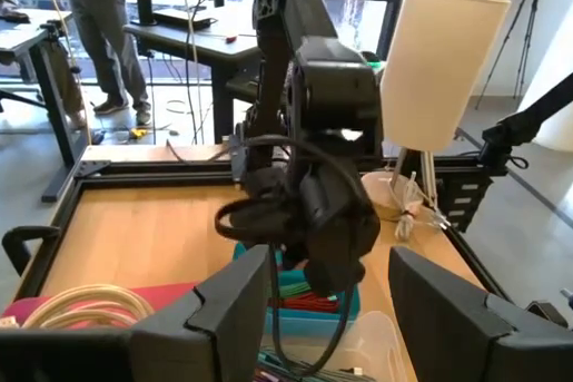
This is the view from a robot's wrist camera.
alignment move for the teal bin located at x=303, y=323?
0.0 inches to the left / 10.4 inches down
In the direction the gripper is pointing, how far off is the teal bin?
11.7 inches
